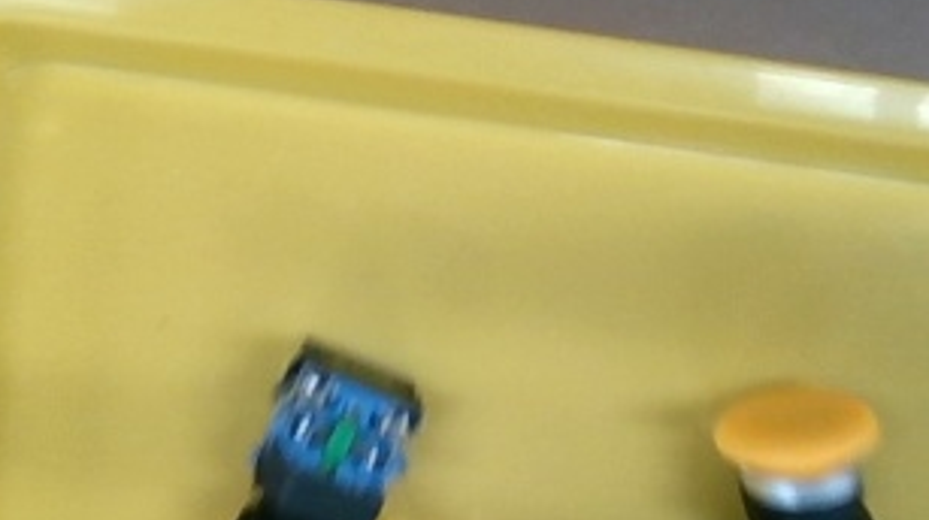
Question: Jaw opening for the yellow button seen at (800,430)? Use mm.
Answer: 38 mm

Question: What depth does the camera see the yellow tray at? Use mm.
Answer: 301 mm

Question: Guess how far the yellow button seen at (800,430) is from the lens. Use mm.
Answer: 291 mm

